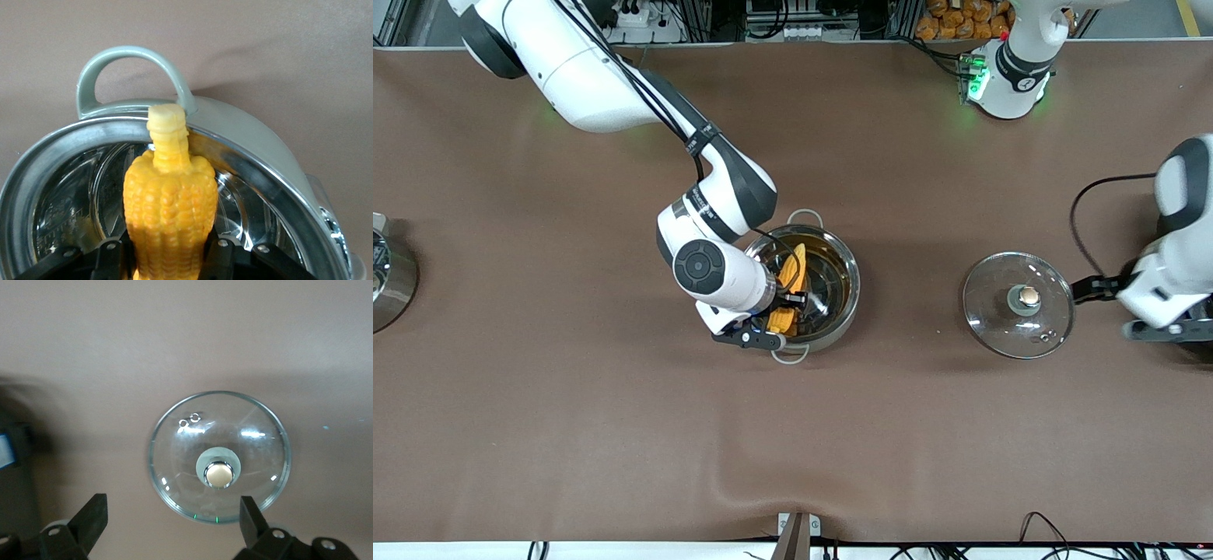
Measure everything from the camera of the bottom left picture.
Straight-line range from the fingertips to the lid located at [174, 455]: 0.230 m.
